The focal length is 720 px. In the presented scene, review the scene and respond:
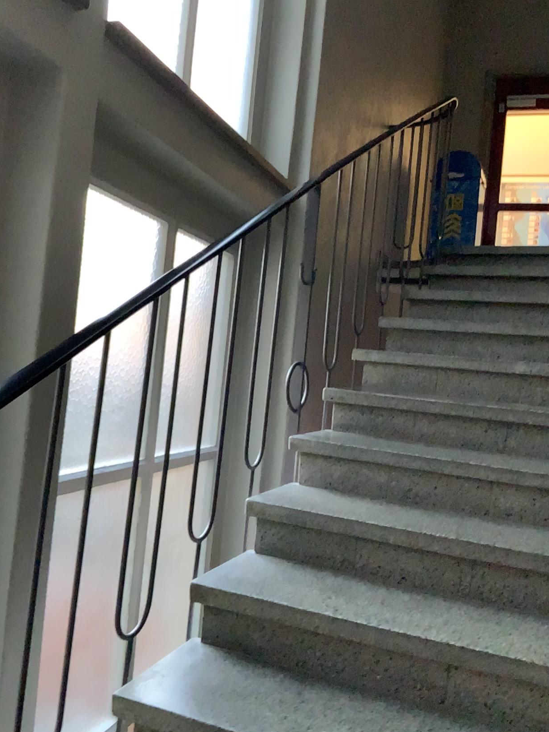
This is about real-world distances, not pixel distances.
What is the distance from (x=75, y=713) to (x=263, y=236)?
1.37 m

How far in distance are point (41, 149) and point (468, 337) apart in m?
2.04

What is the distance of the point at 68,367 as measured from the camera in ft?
5.22

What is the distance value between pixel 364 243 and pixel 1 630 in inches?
84.1

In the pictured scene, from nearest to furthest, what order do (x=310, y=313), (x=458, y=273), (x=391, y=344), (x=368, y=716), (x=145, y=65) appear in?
(x=368, y=716)
(x=145, y=65)
(x=310, y=313)
(x=391, y=344)
(x=458, y=273)

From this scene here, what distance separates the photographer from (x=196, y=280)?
191cm

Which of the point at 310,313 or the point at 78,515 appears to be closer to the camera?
the point at 78,515

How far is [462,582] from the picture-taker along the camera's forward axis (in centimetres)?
192

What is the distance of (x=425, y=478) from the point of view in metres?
2.30

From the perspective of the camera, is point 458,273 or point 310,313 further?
point 458,273

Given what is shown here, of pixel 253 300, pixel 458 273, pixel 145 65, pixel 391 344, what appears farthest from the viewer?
pixel 458 273

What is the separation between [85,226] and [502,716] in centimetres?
171

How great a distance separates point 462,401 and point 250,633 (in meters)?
1.29

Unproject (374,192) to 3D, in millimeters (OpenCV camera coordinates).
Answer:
(448, -773, 3195)

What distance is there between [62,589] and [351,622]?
2.24 ft

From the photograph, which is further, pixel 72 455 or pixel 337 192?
pixel 337 192

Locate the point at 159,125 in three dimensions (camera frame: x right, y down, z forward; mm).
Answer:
(-328, -686, 2017)

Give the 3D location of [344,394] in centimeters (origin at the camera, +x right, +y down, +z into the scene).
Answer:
(26, 11, 274)

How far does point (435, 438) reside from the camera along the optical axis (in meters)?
2.56

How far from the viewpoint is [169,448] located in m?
1.82

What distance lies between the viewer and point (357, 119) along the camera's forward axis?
13.8ft

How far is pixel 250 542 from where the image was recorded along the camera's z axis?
2511 mm

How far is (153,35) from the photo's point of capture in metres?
2.42
